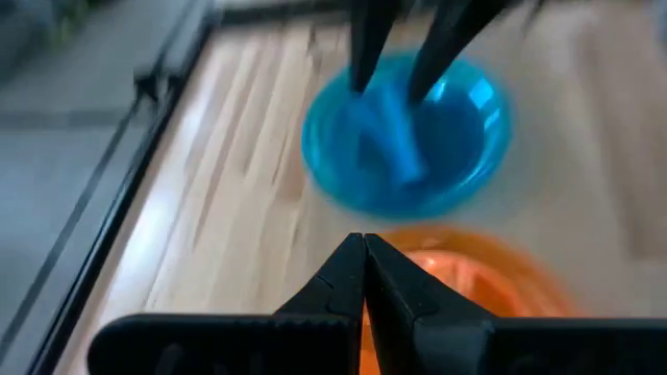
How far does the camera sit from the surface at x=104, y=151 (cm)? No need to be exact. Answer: 201 cm
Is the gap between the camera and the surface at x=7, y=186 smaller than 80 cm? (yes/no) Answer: no
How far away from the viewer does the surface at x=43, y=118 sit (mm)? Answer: 2332 mm
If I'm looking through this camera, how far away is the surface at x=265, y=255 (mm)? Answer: 424 mm
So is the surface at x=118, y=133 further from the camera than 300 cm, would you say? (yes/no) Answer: no
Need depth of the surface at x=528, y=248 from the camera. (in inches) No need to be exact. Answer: 14 in
